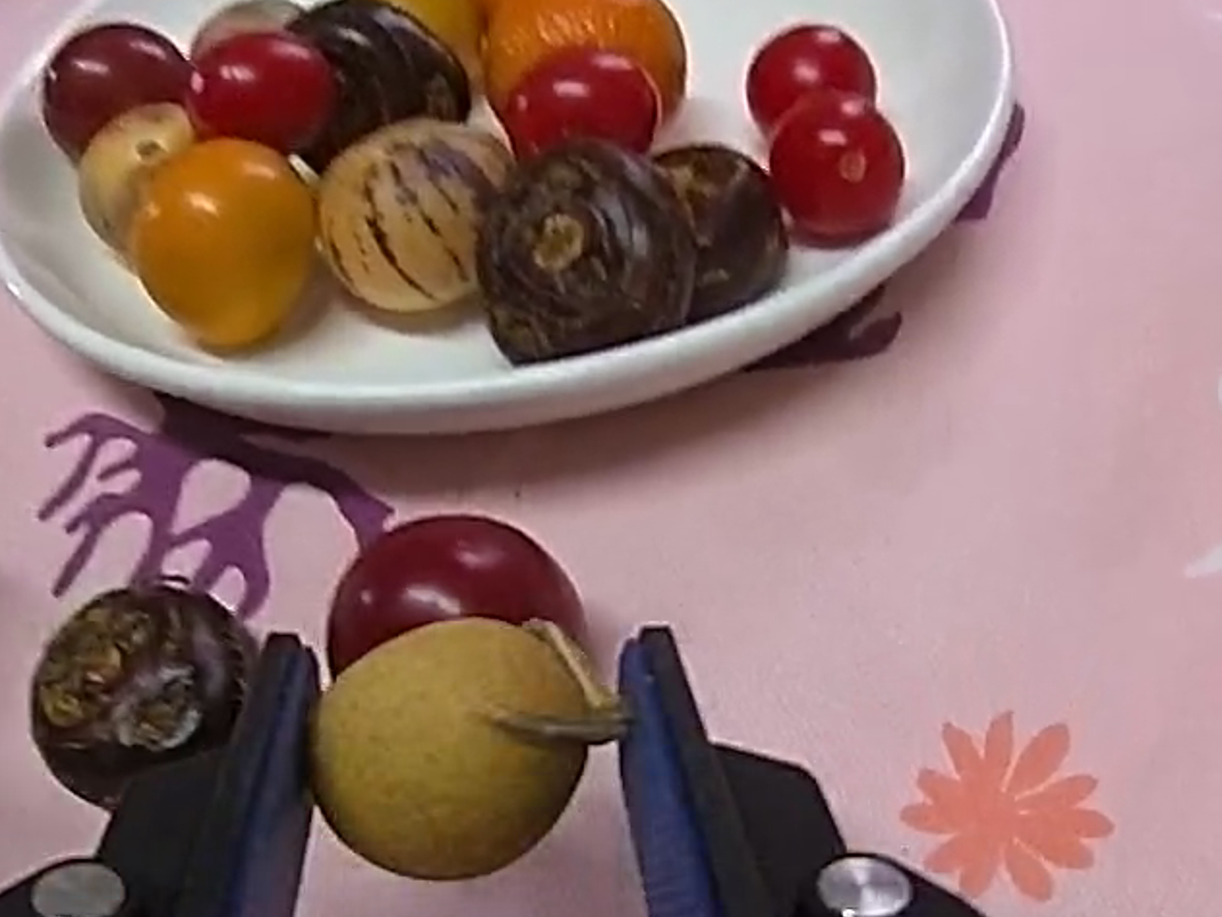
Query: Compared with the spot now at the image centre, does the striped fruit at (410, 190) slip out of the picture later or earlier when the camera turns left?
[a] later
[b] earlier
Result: [a] later
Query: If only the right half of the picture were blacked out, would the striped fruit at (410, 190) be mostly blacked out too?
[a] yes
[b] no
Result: [b] no
